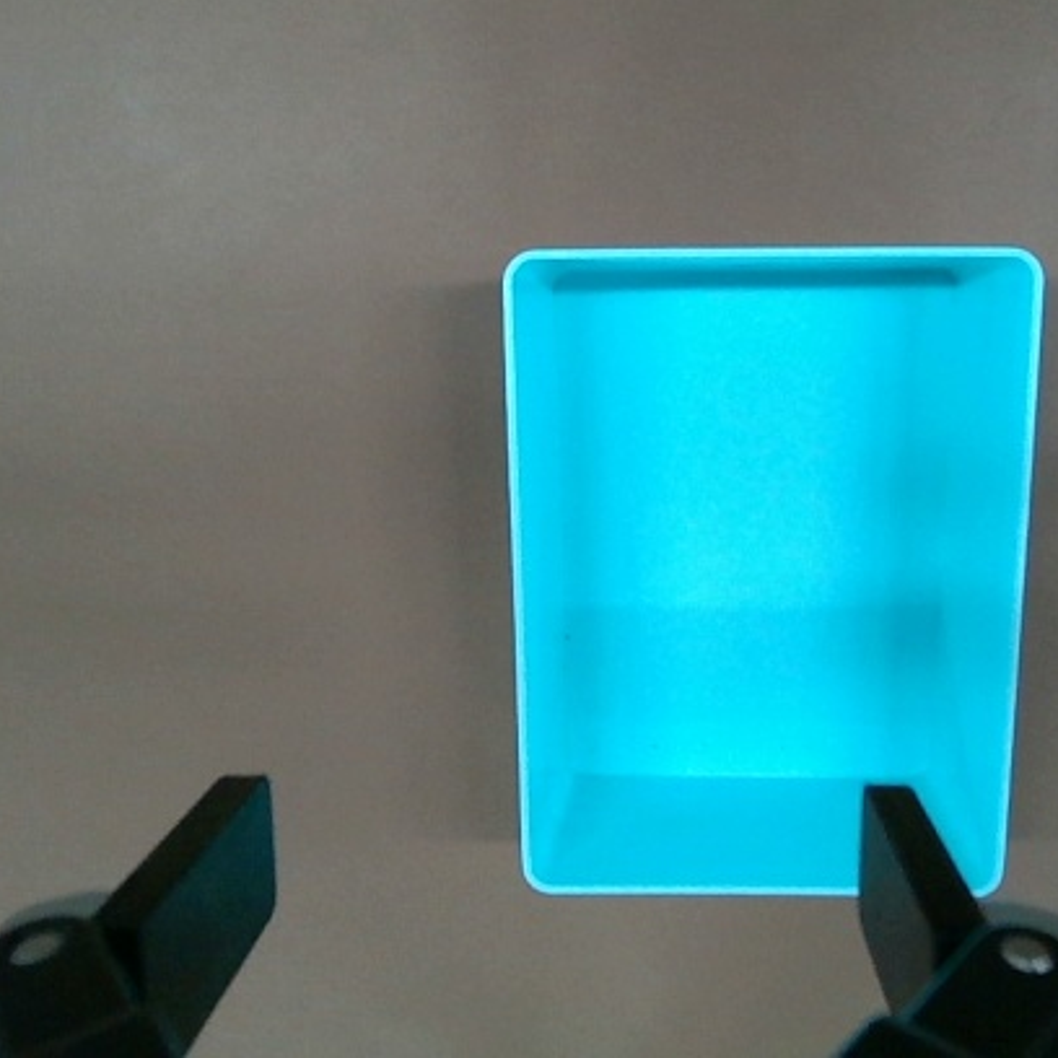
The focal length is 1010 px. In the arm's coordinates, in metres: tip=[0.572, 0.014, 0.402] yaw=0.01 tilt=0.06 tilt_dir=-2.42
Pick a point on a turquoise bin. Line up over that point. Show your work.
Turquoise bin: at (771, 447)
Going straight down, the gripper lands at: (647, 436)
Error right in the image ≈ 0.069 m
Error up in the image ≈ -0.007 m
Image right, in the arm's axes = (cos(yaw), sin(yaw)) = (cos(0.01), sin(0.01)) = (1.000, 0.010)
Image up, in the arm's axes = (-sin(yaw), cos(yaw)) = (-0.010, 1.000)
Move = error right * image right + error up * image up = 0.069 * (1.000, 0.010) + (-0.007) * (-0.010, 1.000) = (0.069, -0.006) m
Target = tip + move = (0.572, 0.014) + (0.069, -0.006) = (0.641, 0.008) m
Distance to move = sqrt(0.069^2 + (-0.006)^2) = 0.069 m
Lined up to begin with (within 0.02 m)? 0.069 >= 0.02, so no
